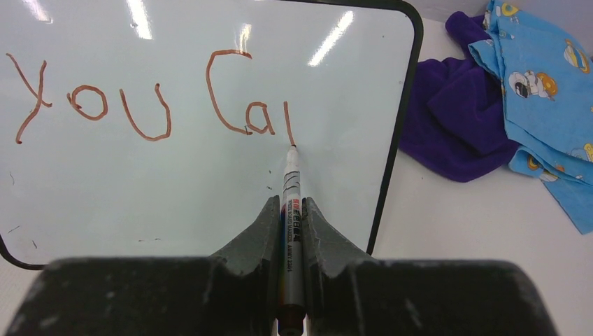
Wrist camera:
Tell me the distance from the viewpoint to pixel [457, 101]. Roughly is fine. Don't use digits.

thirty-five centimetres

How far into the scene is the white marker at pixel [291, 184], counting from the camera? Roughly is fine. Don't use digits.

sixteen centimetres

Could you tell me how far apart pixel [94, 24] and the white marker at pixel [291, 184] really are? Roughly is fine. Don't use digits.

fourteen centimetres

